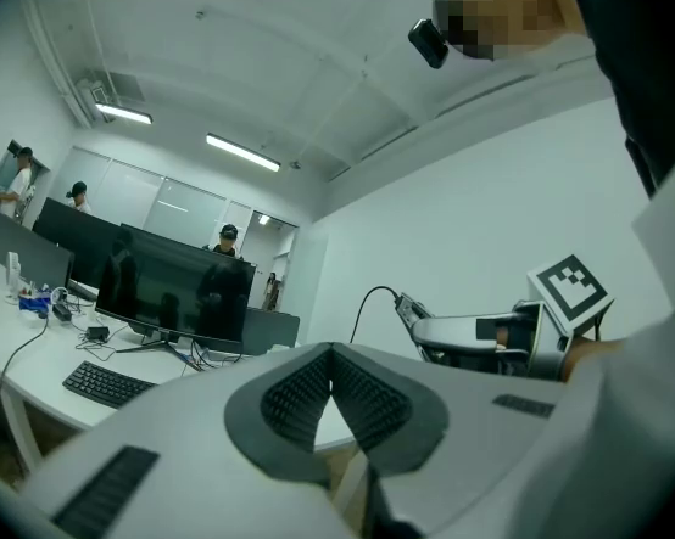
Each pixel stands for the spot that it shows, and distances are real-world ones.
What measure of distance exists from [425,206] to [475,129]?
95.2cm

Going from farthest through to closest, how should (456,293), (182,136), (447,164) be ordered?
(182,136)
(447,164)
(456,293)

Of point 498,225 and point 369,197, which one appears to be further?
point 369,197

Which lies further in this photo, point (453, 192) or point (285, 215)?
point (285, 215)

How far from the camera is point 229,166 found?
2612 millimetres

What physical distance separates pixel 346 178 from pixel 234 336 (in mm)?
3088

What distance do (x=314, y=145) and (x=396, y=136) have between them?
138.7cm

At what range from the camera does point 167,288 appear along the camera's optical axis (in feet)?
1.796

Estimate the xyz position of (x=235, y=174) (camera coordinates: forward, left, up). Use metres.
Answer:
(2.687, 1.771, 1.636)

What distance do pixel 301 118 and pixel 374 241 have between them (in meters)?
2.140

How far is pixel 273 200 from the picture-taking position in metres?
3.070

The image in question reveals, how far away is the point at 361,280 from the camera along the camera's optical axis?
188.5 centimetres

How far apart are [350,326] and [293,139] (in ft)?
9.897

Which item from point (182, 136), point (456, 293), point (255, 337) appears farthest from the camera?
point (182, 136)

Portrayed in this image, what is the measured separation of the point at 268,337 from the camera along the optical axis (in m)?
0.874

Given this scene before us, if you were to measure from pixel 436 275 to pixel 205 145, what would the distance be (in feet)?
12.635

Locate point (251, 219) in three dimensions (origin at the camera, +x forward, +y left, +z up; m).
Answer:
(3.031, 1.546, 0.886)

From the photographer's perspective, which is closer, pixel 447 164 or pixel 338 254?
pixel 447 164

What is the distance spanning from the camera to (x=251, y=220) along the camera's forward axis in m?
3.041

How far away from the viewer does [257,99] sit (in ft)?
5.999

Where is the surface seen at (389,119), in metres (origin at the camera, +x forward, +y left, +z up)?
(1.979, -0.720, 2.006)

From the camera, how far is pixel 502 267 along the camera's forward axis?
865mm

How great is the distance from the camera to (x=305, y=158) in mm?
3101
